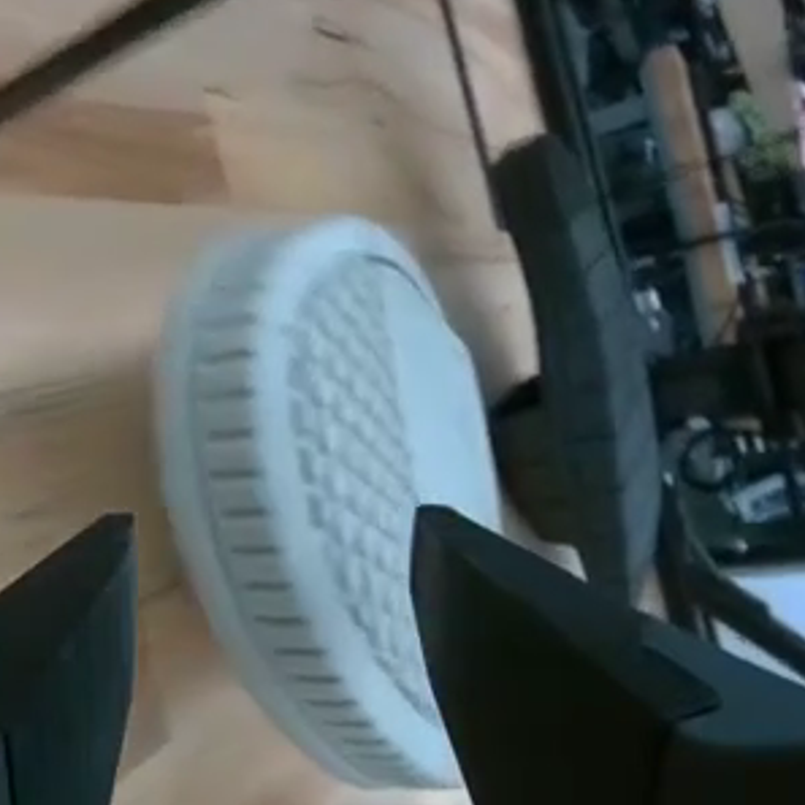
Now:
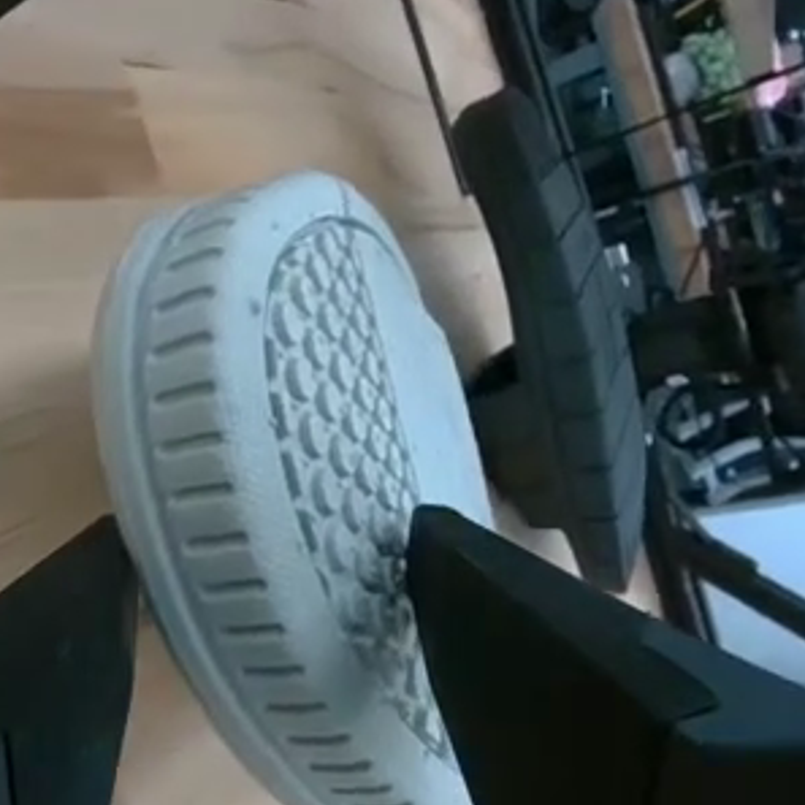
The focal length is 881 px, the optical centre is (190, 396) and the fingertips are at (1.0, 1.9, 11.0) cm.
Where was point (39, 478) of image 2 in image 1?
[108, 438]
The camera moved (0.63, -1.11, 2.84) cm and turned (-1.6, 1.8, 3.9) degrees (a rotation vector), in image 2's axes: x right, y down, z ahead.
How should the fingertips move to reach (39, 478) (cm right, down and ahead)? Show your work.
In image 1: (108, 438)
Lens distortion: small
Corrected for the turn = (108, 438) rotated by (1.6, -1.8, -3.9) degrees = (82, 420)
Shift in y = 420 - 478 = -58 px
Pixels from centre = 420 - 396 = 24 px
Depth = (focal length * move down - pixels from centre * move ahead) / shift = (881 * (-1.11) - 24 * 2.84) / (-58) = (-977.91 - 68.16) / (-58) = -1046.07 / (-58) = 18.0 cm
Right of the camera = (x - centre x) * depth / focal length = (39 - 190) * 18.0 / 881 = -3.1 cm
Down from the camera = (y - centre y) * depth / focal length = (478 - 396) * 18.0 / 881 = 1.7 cm
From the fingertips = (right, down, depth) - fingertips = (-3.1, 1.7, 18.0) - (1.0, 1.9, 11.0) = (-4.1, -0.2, 7.0) cm
Would closing now pinch that exact spot? no
